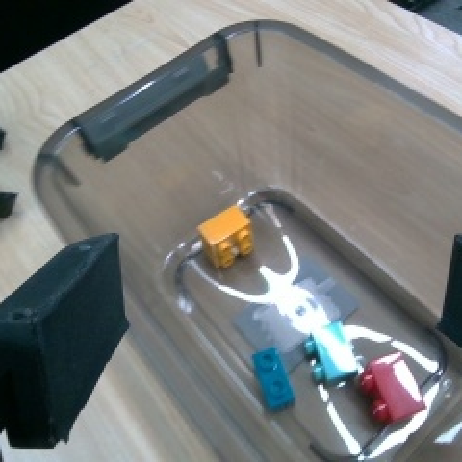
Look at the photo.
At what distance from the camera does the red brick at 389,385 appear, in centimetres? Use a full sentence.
From the lens, the red brick at 389,385 is about 22.0 centimetres away.

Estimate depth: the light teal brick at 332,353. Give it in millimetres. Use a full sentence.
The light teal brick at 332,353 lies at roughly 245 millimetres from the camera.

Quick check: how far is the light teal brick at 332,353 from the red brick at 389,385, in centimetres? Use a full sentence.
The distance of the light teal brick at 332,353 from the red brick at 389,385 is about 3.7 centimetres.

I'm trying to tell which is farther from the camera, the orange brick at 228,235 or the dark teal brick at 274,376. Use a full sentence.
Between the dark teal brick at 274,376 and the orange brick at 228,235, the one that lies farther from the camera is the orange brick.

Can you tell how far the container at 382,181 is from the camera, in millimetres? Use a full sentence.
From the lens, the container at 382,181 is about 241 millimetres away.

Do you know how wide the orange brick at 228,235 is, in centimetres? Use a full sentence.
The real-world width of the orange brick at 228,235 is close to 3.5 centimetres.

